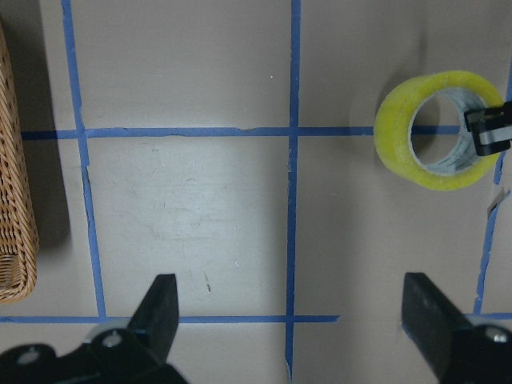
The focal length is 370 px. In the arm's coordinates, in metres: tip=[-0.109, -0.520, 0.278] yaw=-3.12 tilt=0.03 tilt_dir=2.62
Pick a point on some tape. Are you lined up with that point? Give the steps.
Tape: pixel (461, 168)
Going straight down, the gripper lands at: (272, 170)
Gap right in the image ≈ 0.189 m
Gap up in the image ≈ 0.009 m
Image right, in the arm's axes = (cos(yaw), sin(yaw)) = (cos(-3.12), sin(-3.12)) = (-1.000, -0.022)
Image up, in the arm's axes = (-sin(yaw), cos(yaw)) = (0.022, -1.000)
Move = gap right · image right + gap up · image up = 0.189 · (-1.000, -0.022) + 0.009 · (0.022, -1.000) = (-0.189, -0.013) m
Target = tip + move = (-0.109, -0.520) + (-0.189, -0.013) = (-0.298, -0.533) m
Distance to move = √((-0.189)² + (-0.013)²) = 0.189 m
Lined up (within 0.02 m)? 0.189 ≥ 0.02, so no
